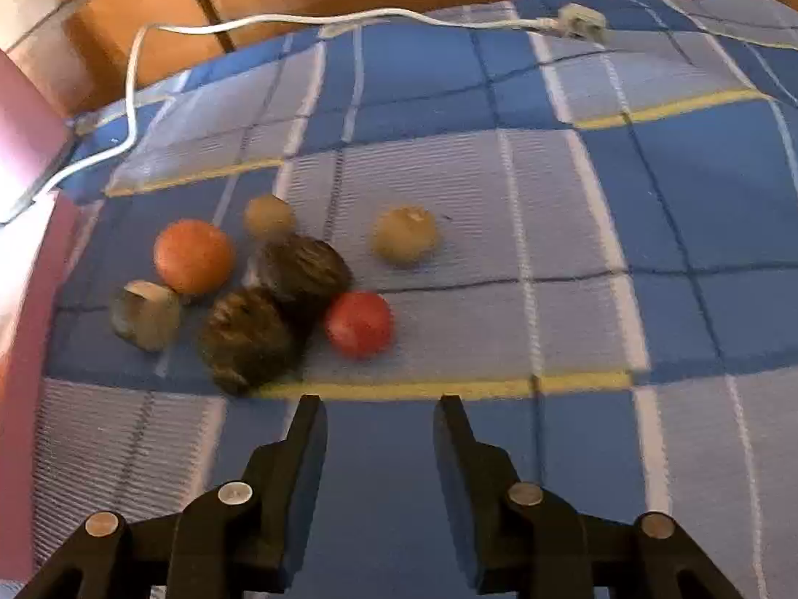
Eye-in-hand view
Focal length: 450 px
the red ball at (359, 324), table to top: 0.02 m.
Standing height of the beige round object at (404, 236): 0.02 m.
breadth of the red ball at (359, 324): 0.03 m.
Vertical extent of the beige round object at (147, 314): 0.03 m.
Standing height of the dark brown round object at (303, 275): 0.03 m.
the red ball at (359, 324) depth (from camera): 0.17 m.
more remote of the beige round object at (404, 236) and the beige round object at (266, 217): The beige round object at (266, 217).
